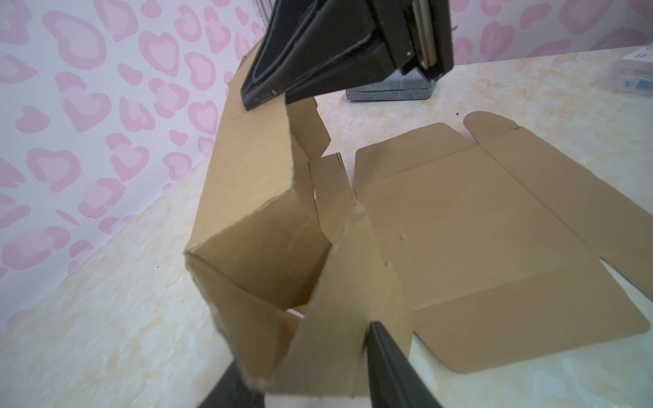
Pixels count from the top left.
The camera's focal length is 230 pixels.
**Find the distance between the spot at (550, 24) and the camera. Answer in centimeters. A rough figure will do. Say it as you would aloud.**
Thirty-eight centimetres

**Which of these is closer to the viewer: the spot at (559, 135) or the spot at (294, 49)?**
The spot at (294, 49)

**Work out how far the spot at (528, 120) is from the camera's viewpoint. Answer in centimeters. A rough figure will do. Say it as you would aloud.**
Twenty-eight centimetres

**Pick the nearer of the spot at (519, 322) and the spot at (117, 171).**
The spot at (519, 322)

